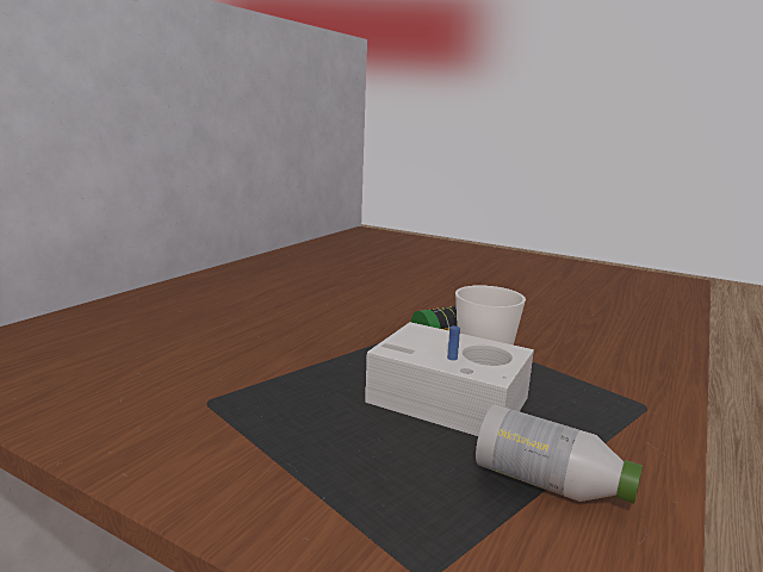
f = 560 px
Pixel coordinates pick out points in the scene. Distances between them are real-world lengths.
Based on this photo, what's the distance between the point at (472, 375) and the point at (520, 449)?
about 0.097 m

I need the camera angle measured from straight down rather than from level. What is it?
about 73°

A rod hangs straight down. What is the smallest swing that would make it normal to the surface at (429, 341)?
about 0°

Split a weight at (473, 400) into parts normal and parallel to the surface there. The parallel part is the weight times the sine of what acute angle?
about 90°

